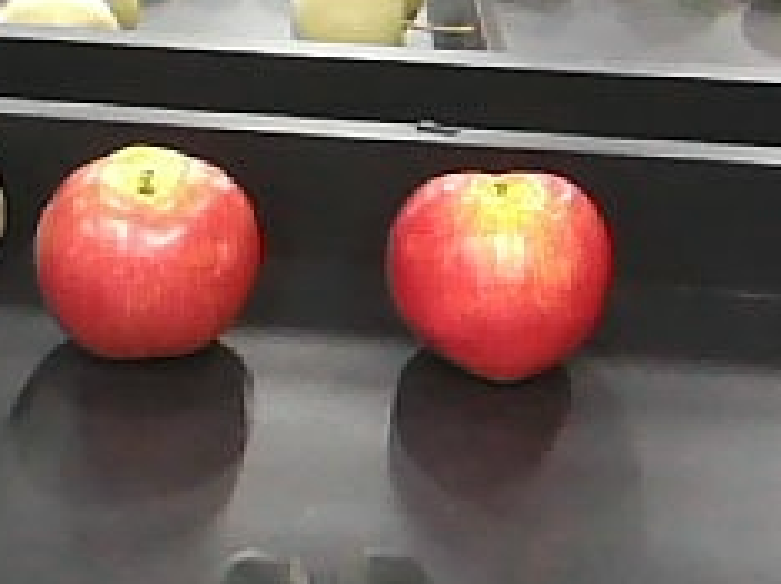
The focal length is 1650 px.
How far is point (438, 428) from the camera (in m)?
0.690
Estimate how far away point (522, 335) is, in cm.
69.6
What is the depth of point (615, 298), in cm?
81.5
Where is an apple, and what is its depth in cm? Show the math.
Pixel: (145, 251)
Edge pixels: (35, 251), (262, 251)
Apparent size = 262 - 35 = 227 px
Physical size ~ 9.8 cm
Depth = focal length * physical size / apparent size = 1650 * 9.8 / 227 = 71.2 cm
